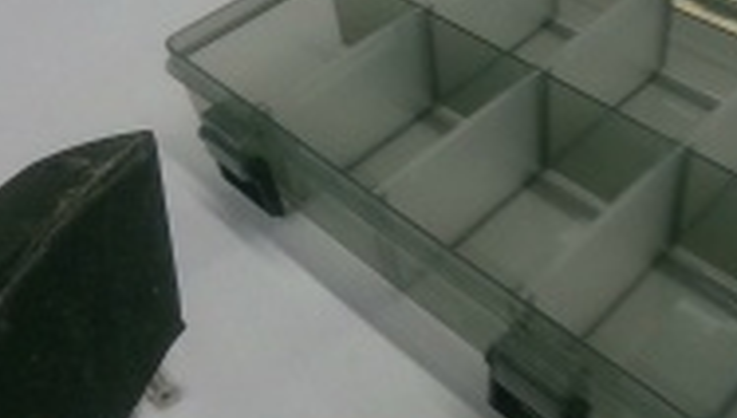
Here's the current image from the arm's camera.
> Please determine whether the spot at (x=57, y=384) is closer to the camera than the spot at (x=648, y=293). True or false?
true
> Estimate the camera's range to the spot at (x=218, y=376). Roughly is fine. Reply in plain English.
That's 0.24 m.
> Under 0.2 m from the camera, the spot at (x=41, y=187)? True or false?
true
> Estimate the distance from the camera to the spot at (x=636, y=136). Roughly is fine. Reply in plain English.
The spot at (x=636, y=136) sits about 0.22 m away.
> Depth ordering question: the spot at (x=151, y=337) in front of the spot at (x=482, y=199) relative to the camera? True or false?
true
